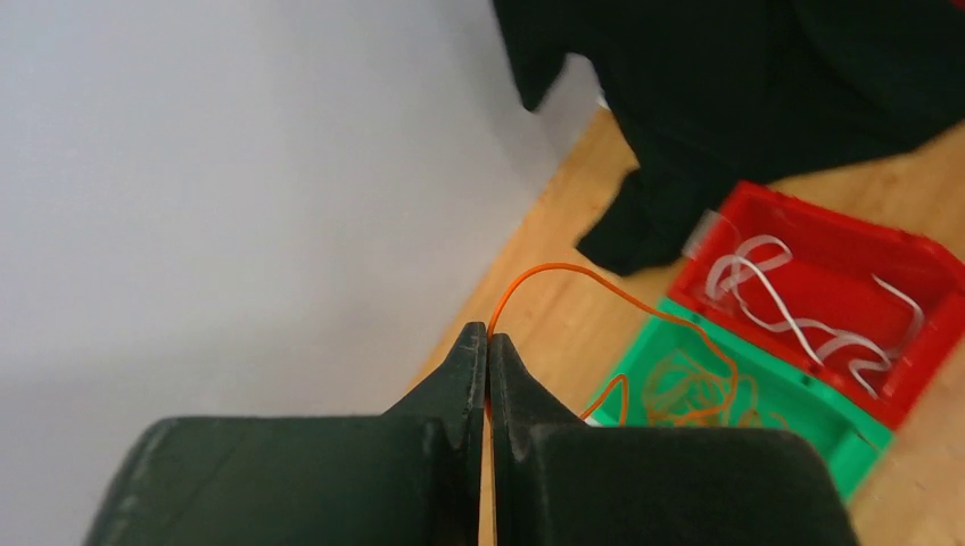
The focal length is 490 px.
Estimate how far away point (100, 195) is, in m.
0.363
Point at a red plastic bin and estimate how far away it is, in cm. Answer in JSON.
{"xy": [846, 249], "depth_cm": 38.7}
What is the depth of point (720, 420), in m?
0.430
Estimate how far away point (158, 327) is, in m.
0.430
